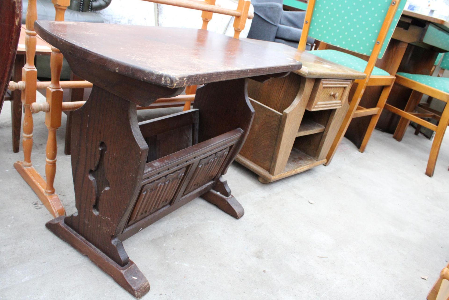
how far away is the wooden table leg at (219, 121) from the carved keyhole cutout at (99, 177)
0.50 m
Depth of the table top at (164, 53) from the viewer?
1.07 m
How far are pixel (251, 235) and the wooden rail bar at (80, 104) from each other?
0.67 m
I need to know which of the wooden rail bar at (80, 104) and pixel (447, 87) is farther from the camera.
pixel (447, 87)
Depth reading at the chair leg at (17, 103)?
1.54 m
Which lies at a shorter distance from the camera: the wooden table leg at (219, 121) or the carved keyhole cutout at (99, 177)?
the carved keyhole cutout
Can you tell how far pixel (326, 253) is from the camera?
1.52 m
